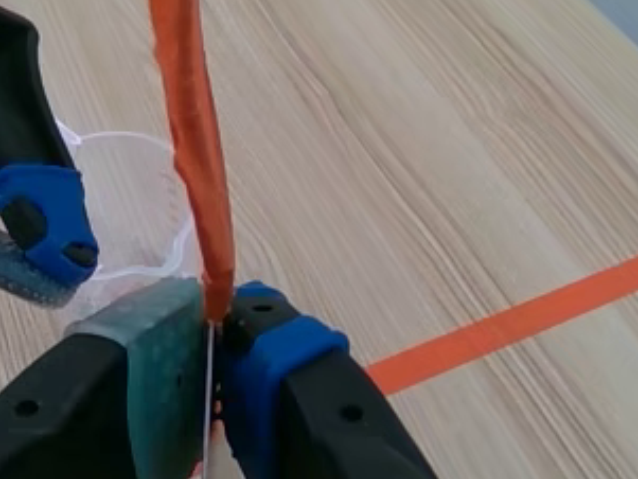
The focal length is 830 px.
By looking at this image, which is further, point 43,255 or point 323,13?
point 323,13

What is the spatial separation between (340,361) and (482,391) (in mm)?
343

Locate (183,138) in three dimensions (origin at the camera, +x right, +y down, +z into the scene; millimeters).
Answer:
(-17, -12, 103)

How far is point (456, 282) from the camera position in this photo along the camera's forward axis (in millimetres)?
472

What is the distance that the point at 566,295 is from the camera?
1.528 feet

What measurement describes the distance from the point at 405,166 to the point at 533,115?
97 mm

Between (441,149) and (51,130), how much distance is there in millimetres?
349

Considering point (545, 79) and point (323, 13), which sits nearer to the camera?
point (545, 79)

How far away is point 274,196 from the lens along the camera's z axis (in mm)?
514

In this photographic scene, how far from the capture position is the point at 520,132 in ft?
1.790

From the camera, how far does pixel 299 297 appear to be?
1.532 ft

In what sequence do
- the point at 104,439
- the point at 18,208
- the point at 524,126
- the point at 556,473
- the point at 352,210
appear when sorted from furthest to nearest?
1. the point at 524,126
2. the point at 352,210
3. the point at 556,473
4. the point at 18,208
5. the point at 104,439

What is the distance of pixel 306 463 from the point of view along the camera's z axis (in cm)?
8.9

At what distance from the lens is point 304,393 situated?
0.309 feet

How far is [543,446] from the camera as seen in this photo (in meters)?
0.410

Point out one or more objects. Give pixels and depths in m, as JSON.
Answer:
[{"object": "orange strip", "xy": [179, 47], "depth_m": 0.098}]

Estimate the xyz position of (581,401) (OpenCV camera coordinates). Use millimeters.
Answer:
(135, 84, 425)
